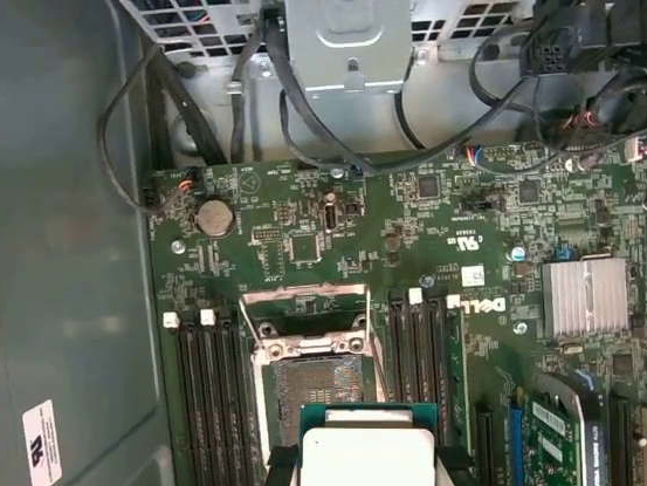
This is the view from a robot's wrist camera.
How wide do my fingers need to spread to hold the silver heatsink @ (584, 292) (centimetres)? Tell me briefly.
To fit around the silver heatsink @ (584, 292), the fingers should spread 5 centimetres.

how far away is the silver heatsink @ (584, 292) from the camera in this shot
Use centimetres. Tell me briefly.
Measured from the camera, the silver heatsink @ (584, 292) is 26 centimetres away.

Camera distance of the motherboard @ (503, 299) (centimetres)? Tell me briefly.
The distance from the camera to the motherboard @ (503, 299) is 28 centimetres.

